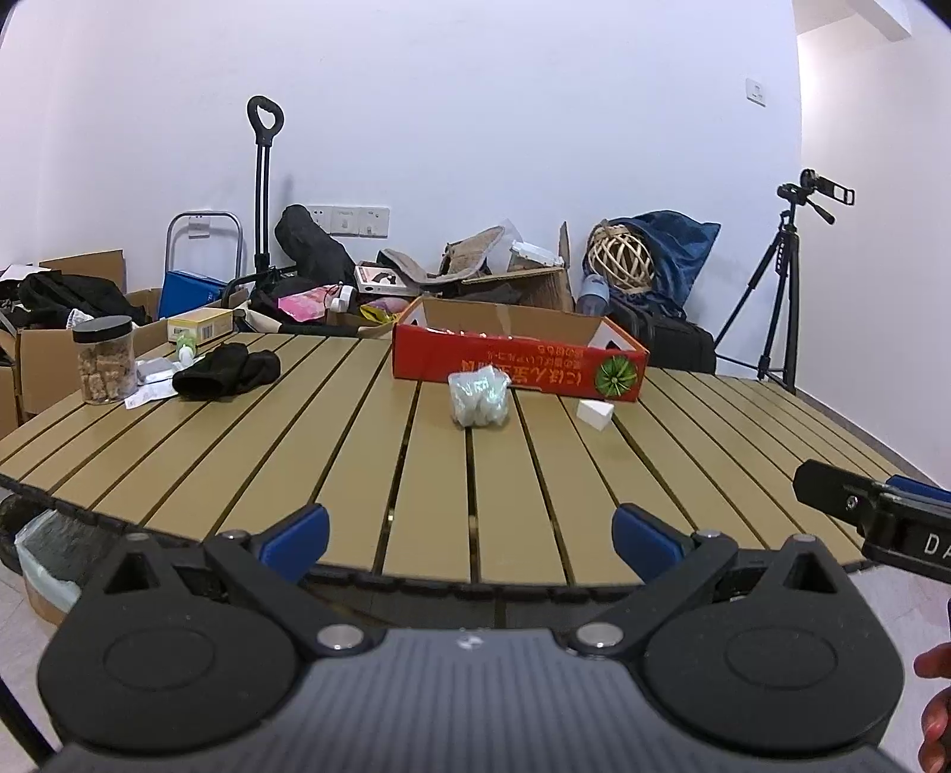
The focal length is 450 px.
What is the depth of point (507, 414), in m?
0.501
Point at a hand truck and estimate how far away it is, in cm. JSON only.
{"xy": [262, 197], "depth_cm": 95.9}
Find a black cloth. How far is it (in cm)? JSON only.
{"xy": [229, 372], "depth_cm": 45.9}
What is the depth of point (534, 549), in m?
0.287
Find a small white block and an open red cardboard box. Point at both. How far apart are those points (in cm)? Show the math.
Small white block: pixel (595, 414), depth ≈ 49.4 cm
Open red cardboard box: pixel (517, 360), depth ≈ 55.6 cm
Offset in the image plane ≈ 10.5 cm
Depth offset = 55.6 − 49.4 = 6.2 cm
Straight-line distance = √(offset in the image plane² + depth offset²) = √(10.5² + 6.2²) = 12.2 cm
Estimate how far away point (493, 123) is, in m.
1.122
